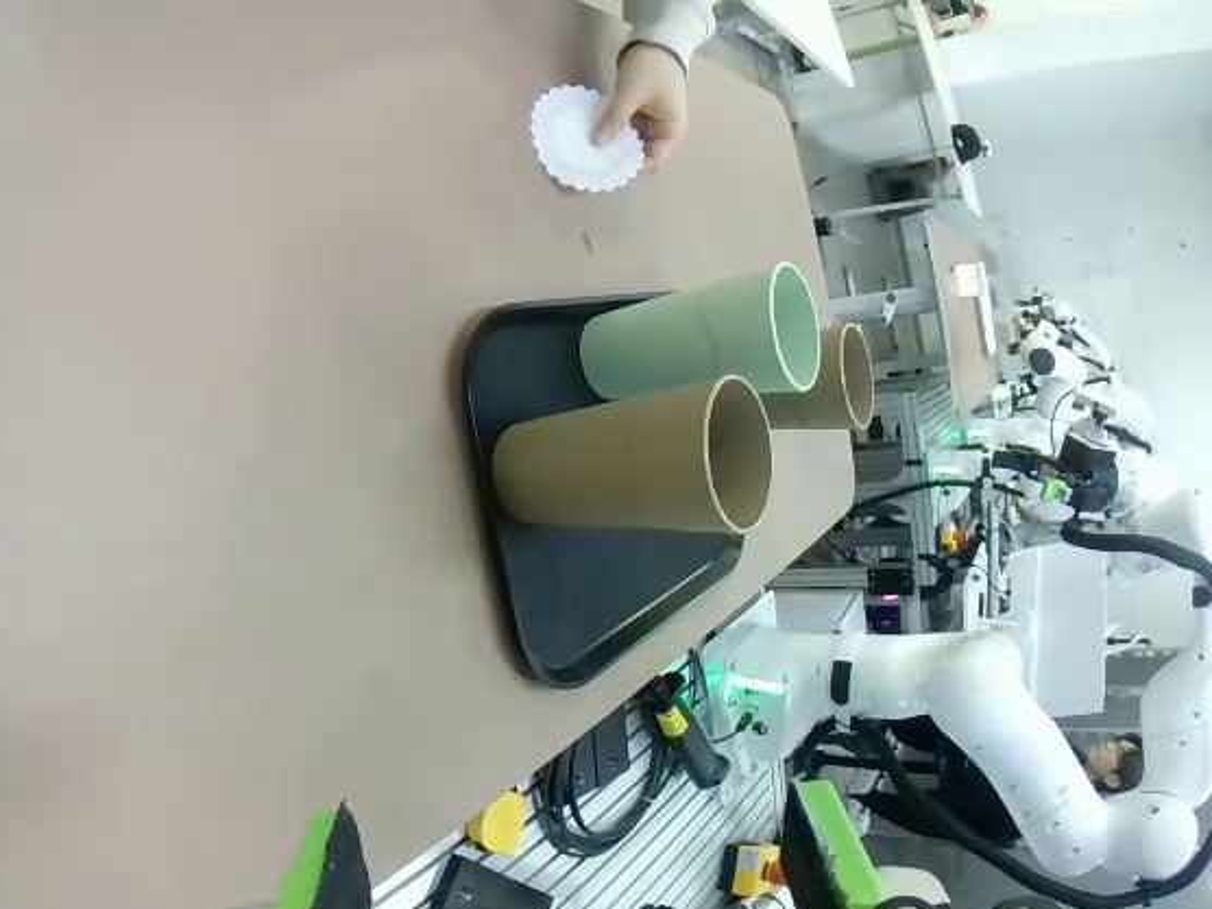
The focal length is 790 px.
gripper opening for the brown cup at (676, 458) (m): 0.070
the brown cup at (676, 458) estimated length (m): 0.170
